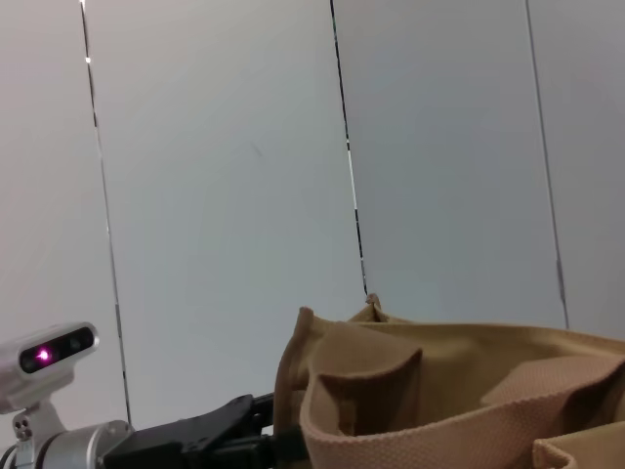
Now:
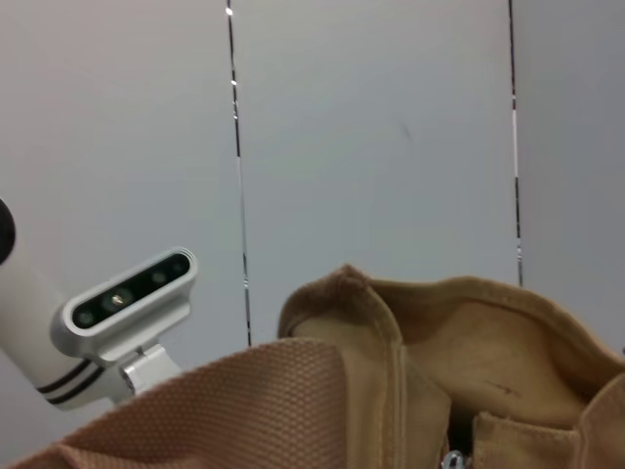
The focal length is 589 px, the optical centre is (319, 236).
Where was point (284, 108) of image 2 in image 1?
[147, 133]
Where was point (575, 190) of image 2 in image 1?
[401, 194]
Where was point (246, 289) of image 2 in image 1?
[120, 304]
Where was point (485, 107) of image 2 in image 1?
[325, 131]
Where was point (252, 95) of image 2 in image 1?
[115, 121]
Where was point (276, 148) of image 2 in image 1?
[142, 169]
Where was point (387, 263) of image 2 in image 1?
[252, 269]
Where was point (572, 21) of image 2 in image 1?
[386, 59]
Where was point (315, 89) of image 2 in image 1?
[176, 116]
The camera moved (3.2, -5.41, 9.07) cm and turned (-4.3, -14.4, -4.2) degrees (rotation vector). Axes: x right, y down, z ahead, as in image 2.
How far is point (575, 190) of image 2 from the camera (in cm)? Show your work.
Same point in image 1: (401, 194)
Lens distortion: small
With the camera's turn undone = (401, 194) rotated by (4.3, 14.4, 4.2) degrees = (567, 157)
Parallax in y = 157 - 190 = -33 px
Pixels from centre = 157 - 236 = -79 px
Depth = (focal length * move down - pixels from centre * move ahead) / parallax = (589 * (-5.41) - (-79) * 9.07) / (-33) = (-3186.49 - (-716.53)) / (-33) = -2469.96 / (-33) = 74.8 cm
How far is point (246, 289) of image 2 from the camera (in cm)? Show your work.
Same point in image 1: (120, 304)
Lens distortion: small
With the camera's turn undone = (120, 304) rotated by (4.3, 14.4, 4.2) degrees = (273, 248)
Parallax in y = 248 - 289 = -41 px
Pixels from centre = 248 - 236 = 12 px
Depth = (focal length * move down - pixels from centre * move ahead) / parallax = (589 * (-5.41) - 12 * 9.07) / (-41) = (-3186.49 - 108.84) / (-41) = -3295.33 / (-41) = 80.4 cm
